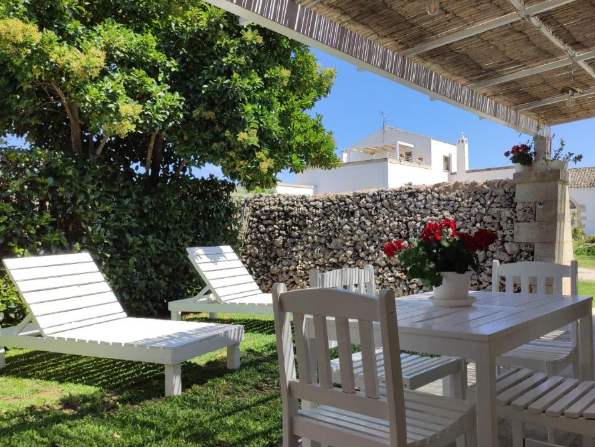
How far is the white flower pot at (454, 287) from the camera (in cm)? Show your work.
Endpoints: (432, 288), (469, 288)
True size ≈ 17.6 cm
Size in the image = 469 - 432 = 37 px
Focal length ≈ 490 px
Depth = focal length * true size / size in the image = 490 * 17.6 / 37 = 233.1 cm
